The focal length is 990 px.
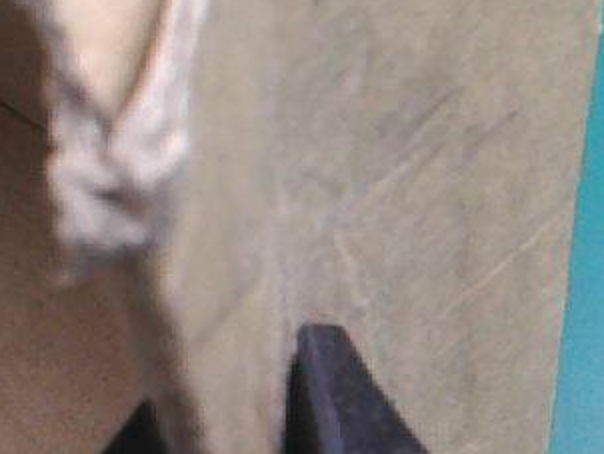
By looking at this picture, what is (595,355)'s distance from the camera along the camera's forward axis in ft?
0.798

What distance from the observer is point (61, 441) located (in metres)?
0.229

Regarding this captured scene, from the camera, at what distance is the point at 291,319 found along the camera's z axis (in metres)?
0.108

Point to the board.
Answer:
(415, 61)

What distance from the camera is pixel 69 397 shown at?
0.767ft

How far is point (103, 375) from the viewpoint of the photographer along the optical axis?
0.235m

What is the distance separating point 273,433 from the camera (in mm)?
98

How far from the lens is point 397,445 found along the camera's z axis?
9.3 cm

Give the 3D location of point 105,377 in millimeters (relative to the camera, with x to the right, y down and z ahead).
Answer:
(-46, 35, 235)

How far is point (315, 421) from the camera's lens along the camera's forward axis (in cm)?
9.7
